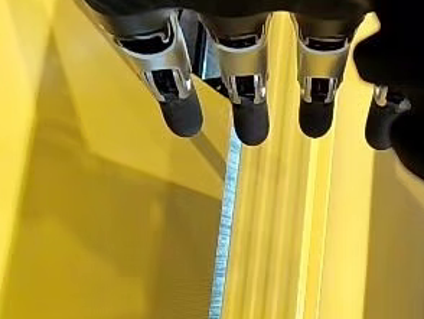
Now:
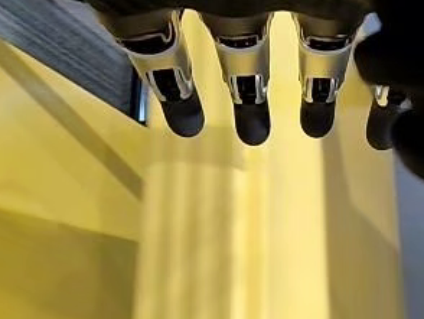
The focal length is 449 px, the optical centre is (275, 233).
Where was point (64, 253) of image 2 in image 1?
[140, 199]
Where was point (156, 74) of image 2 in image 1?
on the gripper
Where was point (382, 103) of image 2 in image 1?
on the gripper
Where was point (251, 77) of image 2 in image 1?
on the gripper
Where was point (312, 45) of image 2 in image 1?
on the gripper
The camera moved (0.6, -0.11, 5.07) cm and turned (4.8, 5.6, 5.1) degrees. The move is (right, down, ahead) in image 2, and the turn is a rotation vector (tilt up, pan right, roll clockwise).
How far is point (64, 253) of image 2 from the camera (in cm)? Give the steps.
In image 1: (140, 199)
Lens distortion: small
Corrected for the turn = (140, 199) rotated by (-4.8, -5.6, -5.1) degrees = (90, 251)
Disparity in x = 90 - 64 = 26 px
Pixels from centre = 90 - 275 = -185 px
Depth = (focal length * move right - pixels from centre * move ahead) / disparity = (449 * 0.6 - (-185) * 5.07) / 26 = (269.4 - (-937.95)) / 26 = 1207.35 / 26 = 46.4 cm
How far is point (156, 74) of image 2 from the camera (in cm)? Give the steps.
In image 1: it moves with the camera, so can't triangulate
Depth: about 12.1 cm
